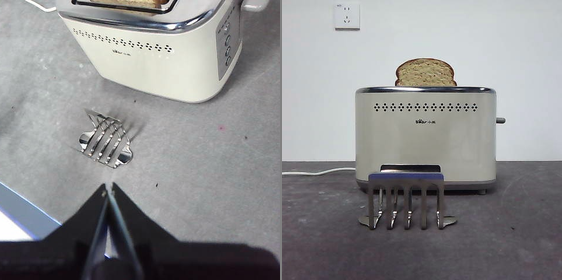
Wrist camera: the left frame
end effector to the rack @ [105, 142] axial: 34 cm
